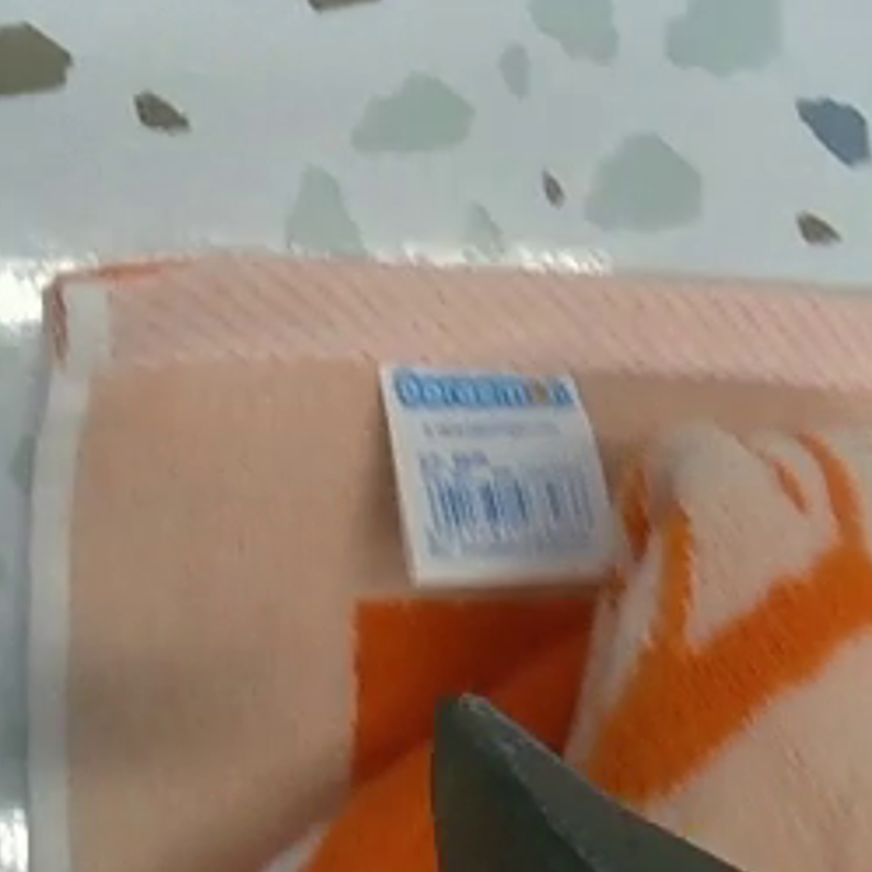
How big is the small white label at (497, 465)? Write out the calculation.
Real size ≈ 3.5 cm
Opposite edges: (492, 373), (504, 583)
Size in the image = sqrt((504 - 492)^2 + (583 - 373)^2) = 210 px
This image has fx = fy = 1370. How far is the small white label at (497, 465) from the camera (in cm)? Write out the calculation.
Distance from the camera = focal length * real size / size in the image = 1370 * 3.5 / 210 = 22.8 cm
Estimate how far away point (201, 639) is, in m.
0.218
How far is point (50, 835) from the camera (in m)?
0.215
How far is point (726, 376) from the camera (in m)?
0.235
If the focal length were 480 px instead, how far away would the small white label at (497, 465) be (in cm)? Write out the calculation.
Distance from the camera = focal length * real size / size in the image = 480 * 3.5 / 210 = 8.0 cm
